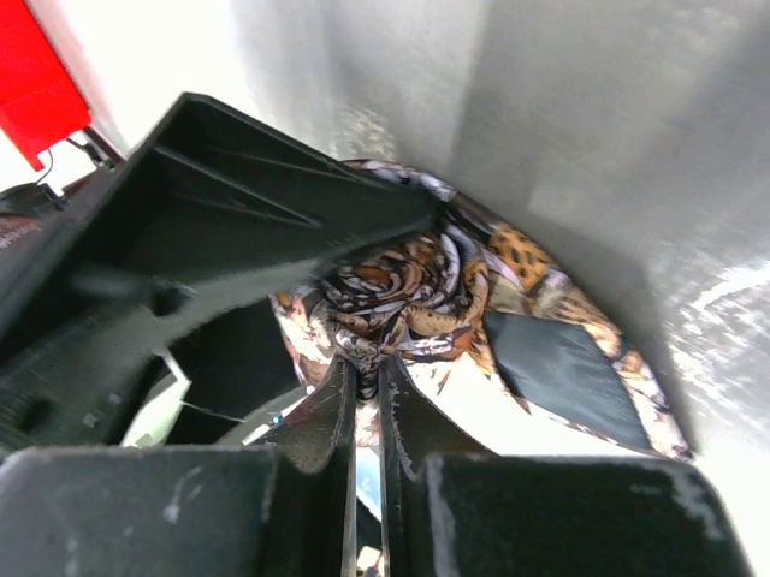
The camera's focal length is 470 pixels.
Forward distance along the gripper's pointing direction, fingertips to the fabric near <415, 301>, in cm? The fabric near <415, 301> is 1.1 centimeters ahead.
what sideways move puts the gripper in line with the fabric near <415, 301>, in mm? 13 millimeters right, more or less.
